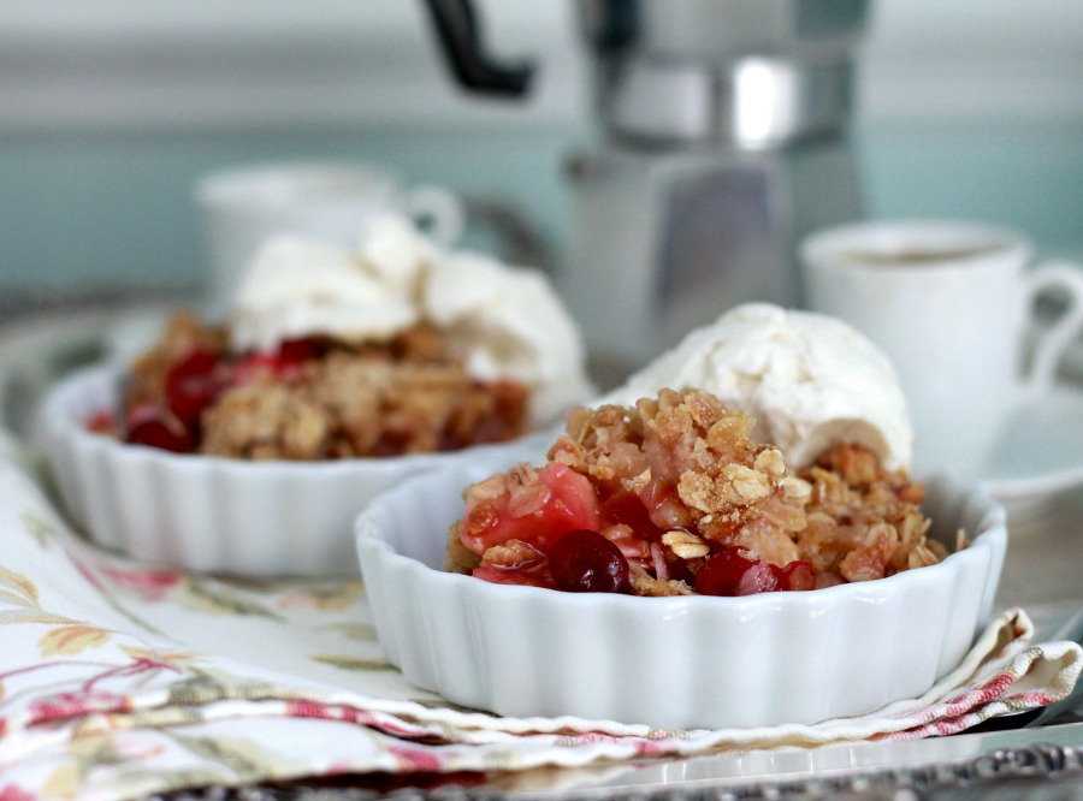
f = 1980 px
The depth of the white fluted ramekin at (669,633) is 35.9 cm.
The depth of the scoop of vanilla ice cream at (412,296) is 52.6 cm.
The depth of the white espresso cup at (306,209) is 64.6 cm.
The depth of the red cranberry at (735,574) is 36.5 cm.
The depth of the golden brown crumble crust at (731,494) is 36.8 cm.
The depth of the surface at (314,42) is 78.1 cm.
